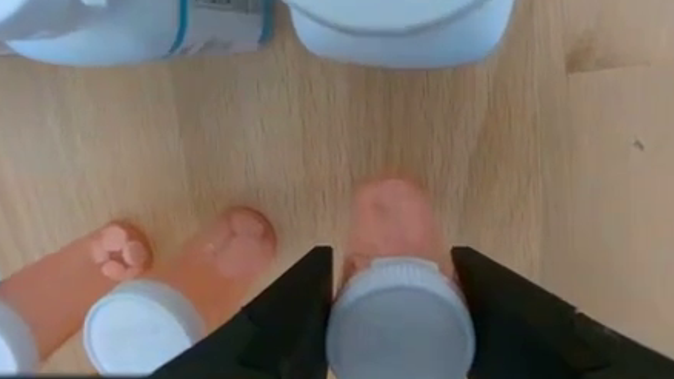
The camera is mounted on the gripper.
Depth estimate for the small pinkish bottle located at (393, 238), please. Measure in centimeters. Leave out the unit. 10.8
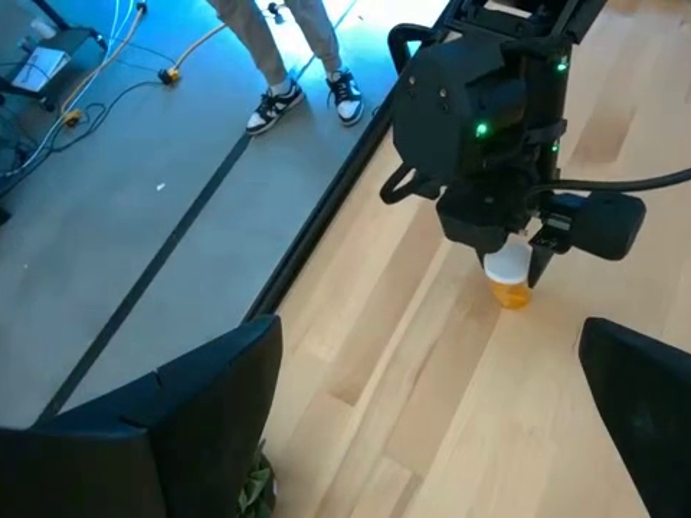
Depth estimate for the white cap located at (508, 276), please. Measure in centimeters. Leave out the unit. 40.5
